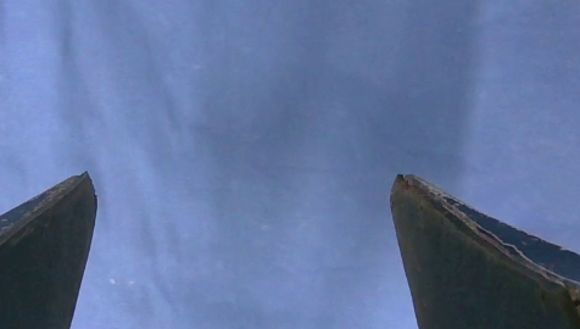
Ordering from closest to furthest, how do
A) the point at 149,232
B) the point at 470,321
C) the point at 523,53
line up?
1. the point at 470,321
2. the point at 523,53
3. the point at 149,232

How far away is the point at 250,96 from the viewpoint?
19.0 centimetres

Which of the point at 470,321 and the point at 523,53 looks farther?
the point at 523,53

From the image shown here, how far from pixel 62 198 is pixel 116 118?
0.079 meters

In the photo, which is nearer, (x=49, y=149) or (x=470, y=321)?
(x=470, y=321)

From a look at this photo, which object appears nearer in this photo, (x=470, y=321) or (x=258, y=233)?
(x=470, y=321)

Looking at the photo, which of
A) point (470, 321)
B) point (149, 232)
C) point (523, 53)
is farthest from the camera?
point (149, 232)

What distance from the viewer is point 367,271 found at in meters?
0.204

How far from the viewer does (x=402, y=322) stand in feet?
0.684

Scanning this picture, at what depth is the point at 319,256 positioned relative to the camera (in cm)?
20.4

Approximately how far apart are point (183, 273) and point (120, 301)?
30 millimetres

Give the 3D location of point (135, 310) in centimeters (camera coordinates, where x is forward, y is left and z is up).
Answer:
(21.2, 6.2, -5.8)

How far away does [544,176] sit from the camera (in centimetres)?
19.2

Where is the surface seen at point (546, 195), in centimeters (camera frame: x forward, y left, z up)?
(19.4, -9.0, -1.0)

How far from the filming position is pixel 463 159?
192 millimetres

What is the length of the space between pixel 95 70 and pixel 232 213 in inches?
2.93

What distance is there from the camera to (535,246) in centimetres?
9.9

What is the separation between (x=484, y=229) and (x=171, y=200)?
126 millimetres

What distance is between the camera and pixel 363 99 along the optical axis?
0.619 ft

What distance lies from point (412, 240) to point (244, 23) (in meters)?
0.095

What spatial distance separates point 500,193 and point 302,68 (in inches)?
3.27

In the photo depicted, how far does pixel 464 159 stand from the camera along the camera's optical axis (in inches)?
7.57

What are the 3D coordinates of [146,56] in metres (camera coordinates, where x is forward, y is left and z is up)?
(0.188, 0.053, 0.040)
